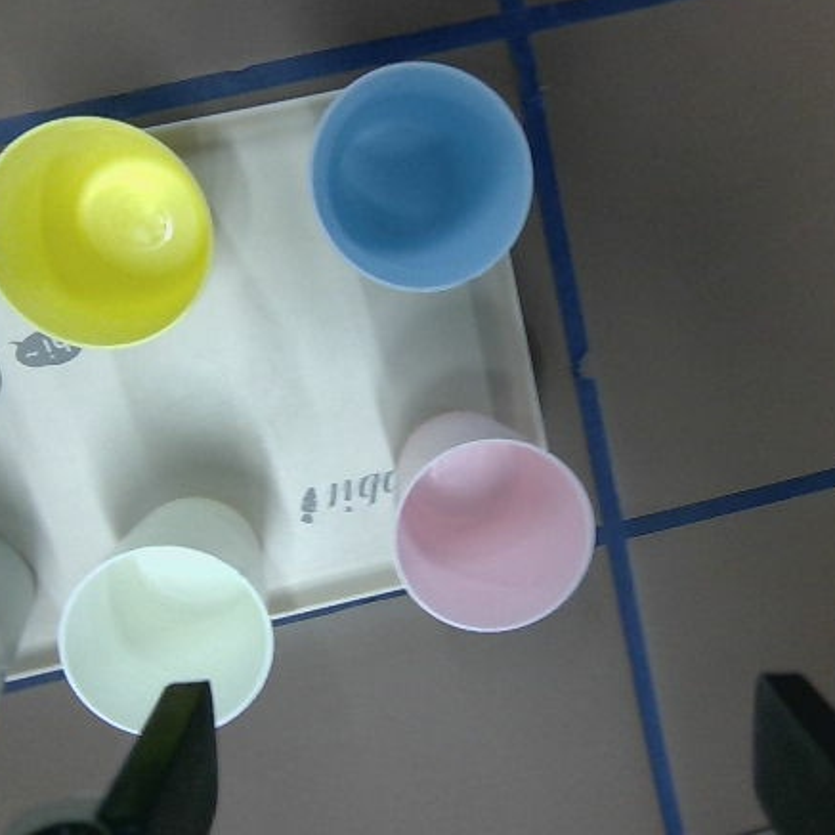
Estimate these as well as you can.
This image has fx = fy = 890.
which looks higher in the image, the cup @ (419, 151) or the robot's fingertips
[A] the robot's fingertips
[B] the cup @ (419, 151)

B

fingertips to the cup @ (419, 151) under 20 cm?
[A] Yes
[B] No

B

